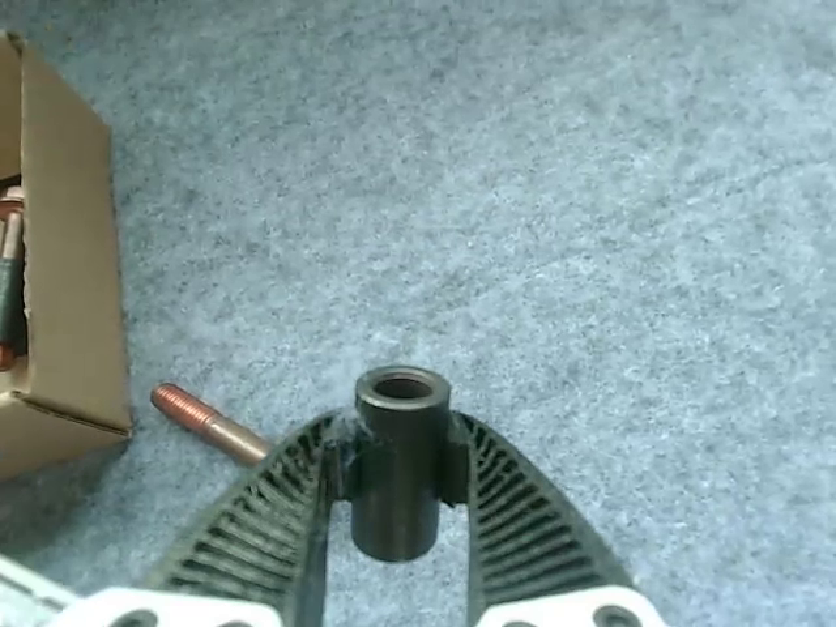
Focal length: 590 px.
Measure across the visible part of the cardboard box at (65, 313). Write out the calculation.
True size ≈ 14.8 cm
Edge pixels: (65, 84), (65, 459)
Apparent size = 459 − 84 = 375 px
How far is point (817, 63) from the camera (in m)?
0.216
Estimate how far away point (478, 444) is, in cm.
11.6
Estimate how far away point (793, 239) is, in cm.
19.3
